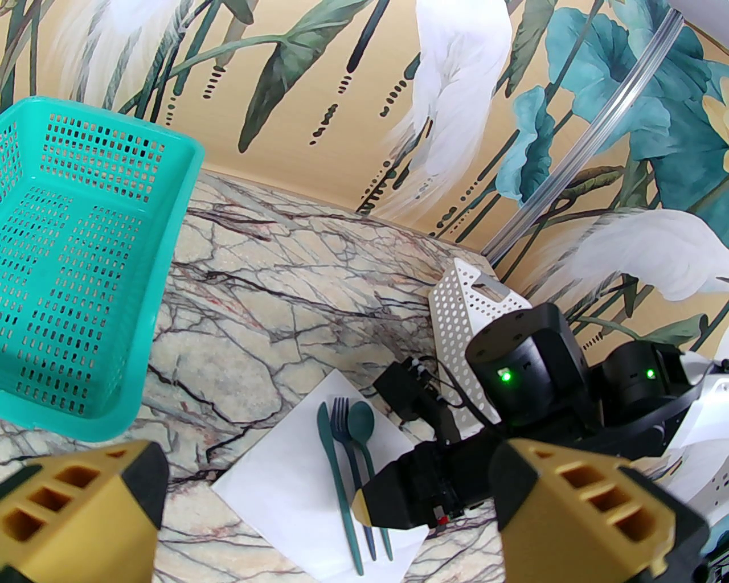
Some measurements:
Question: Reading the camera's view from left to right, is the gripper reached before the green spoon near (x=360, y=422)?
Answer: Yes.

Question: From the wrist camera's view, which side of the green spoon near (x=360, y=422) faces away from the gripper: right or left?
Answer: Right.

